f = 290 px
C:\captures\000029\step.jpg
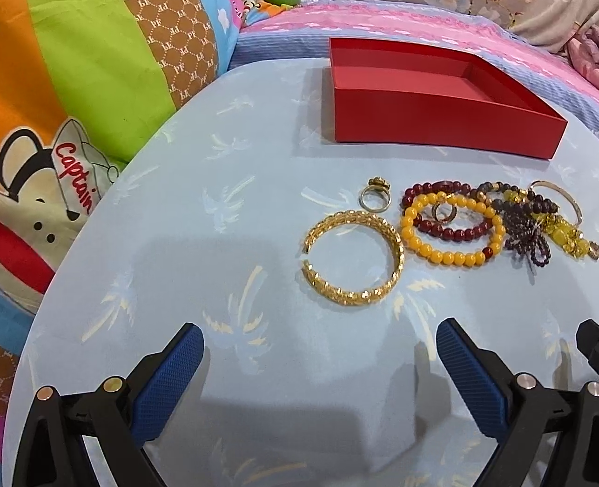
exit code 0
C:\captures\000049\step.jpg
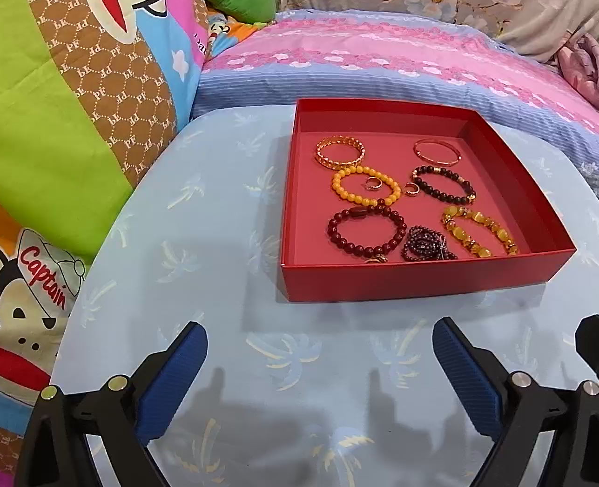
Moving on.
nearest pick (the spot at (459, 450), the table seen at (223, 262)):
the spot at (459, 450)
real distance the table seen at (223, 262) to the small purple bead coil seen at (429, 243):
17 cm
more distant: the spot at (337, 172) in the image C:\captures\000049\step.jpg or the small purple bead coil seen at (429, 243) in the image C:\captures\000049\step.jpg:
the spot at (337, 172) in the image C:\captures\000049\step.jpg
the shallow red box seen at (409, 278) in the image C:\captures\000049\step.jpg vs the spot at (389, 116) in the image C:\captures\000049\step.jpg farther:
the spot at (389, 116) in the image C:\captures\000049\step.jpg
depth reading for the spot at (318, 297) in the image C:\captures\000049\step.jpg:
20 cm
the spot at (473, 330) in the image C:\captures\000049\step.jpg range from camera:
18 cm
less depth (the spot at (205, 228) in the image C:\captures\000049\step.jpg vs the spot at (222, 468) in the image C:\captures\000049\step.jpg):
the spot at (222, 468) in the image C:\captures\000049\step.jpg
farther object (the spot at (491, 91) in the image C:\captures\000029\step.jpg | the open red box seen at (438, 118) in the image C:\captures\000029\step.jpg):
the spot at (491, 91) in the image C:\captures\000029\step.jpg
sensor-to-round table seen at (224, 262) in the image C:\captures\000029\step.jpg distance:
16 cm
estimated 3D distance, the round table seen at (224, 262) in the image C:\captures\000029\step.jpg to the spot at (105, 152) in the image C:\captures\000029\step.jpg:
23 cm
